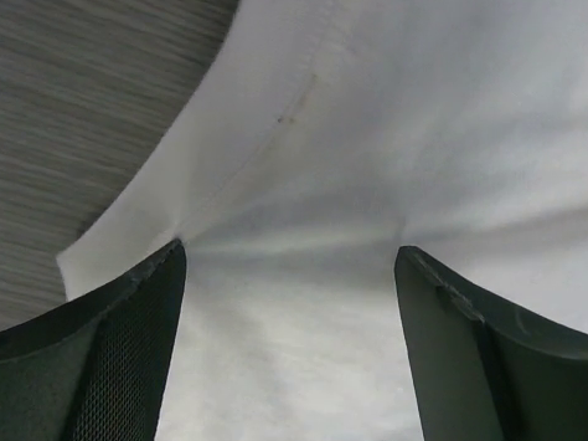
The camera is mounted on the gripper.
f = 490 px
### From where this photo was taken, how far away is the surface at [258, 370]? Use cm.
Close to 18.5 centimetres.

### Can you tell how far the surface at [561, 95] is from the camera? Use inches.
Close to 5.3 inches.

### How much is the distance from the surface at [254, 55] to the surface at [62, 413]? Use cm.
About 9.2 centimetres, straight-line.

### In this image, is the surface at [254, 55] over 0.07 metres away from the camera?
Yes

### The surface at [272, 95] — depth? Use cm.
Depth: 13.2 centimetres.

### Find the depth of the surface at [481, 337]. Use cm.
Approximately 8.3 centimetres.

